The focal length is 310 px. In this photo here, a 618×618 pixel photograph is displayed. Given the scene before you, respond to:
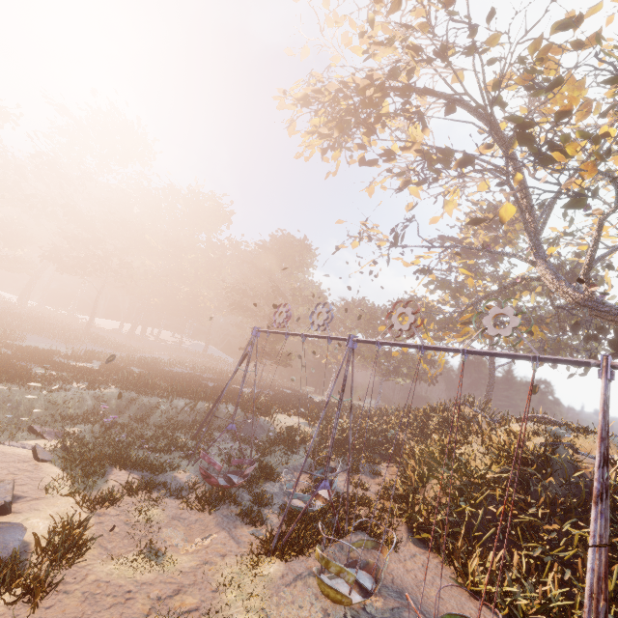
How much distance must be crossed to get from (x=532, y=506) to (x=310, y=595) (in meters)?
8.22

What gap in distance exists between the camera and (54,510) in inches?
309

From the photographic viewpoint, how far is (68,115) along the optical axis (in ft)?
174

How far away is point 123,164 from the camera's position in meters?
59.0

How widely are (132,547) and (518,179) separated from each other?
65.3 ft

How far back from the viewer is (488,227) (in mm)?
40625

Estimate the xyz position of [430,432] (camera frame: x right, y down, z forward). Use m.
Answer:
(8.15, 8.28, 20.78)

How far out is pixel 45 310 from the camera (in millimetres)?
70688

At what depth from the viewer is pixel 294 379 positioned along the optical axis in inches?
653

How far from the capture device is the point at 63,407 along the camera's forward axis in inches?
589

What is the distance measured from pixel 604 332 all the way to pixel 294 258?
42020 millimetres

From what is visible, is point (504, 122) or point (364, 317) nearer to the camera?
point (504, 122)

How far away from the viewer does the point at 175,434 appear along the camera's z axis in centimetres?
1522

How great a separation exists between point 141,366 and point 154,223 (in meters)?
35.1

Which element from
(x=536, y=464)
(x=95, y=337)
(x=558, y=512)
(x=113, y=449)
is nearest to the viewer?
(x=558, y=512)

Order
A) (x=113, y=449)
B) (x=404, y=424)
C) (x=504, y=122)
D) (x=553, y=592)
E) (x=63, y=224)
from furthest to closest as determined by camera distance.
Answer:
(x=63, y=224)
(x=404, y=424)
(x=504, y=122)
(x=113, y=449)
(x=553, y=592)

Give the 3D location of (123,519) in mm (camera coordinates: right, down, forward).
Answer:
(-4921, 5560, 8180)

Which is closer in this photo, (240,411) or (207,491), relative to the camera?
(207,491)

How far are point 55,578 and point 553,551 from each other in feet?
40.3

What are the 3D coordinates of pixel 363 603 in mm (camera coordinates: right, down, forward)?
(1335, 7216, 7559)

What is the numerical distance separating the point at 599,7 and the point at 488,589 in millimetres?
24421

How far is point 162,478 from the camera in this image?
432 inches

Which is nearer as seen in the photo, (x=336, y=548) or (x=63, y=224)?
(x=336, y=548)
